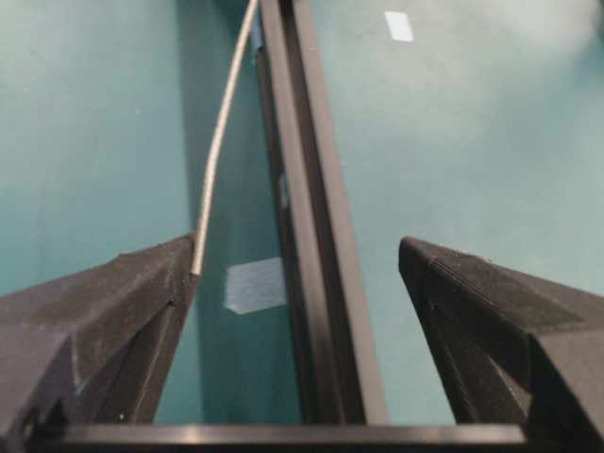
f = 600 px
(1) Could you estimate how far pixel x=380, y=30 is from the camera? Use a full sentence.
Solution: The distance between the lens and pixel x=380, y=30 is 28.7 centimeters.
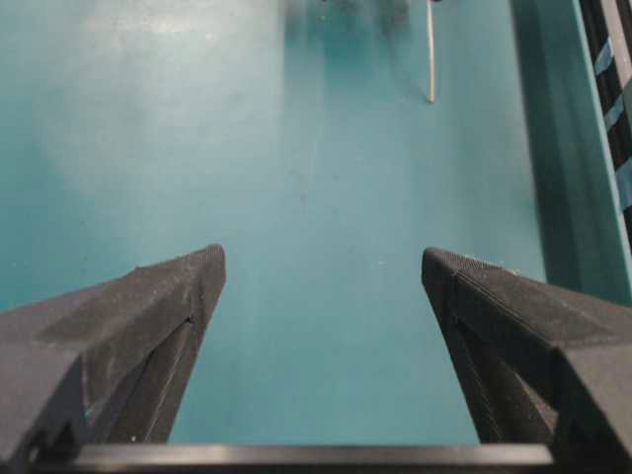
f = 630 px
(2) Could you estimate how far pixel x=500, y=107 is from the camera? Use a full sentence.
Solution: The distance between the lens and pixel x=500, y=107 is 29.1 centimeters.
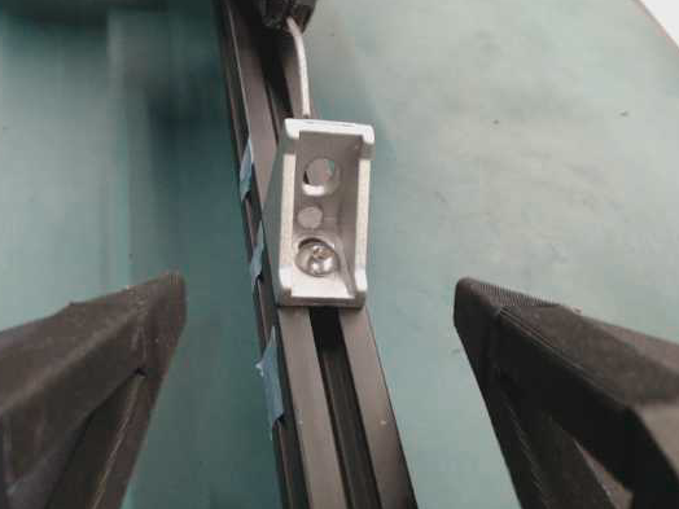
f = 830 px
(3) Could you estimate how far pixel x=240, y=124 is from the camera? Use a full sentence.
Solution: The distance between the lens and pixel x=240, y=124 is 22.2 centimeters.
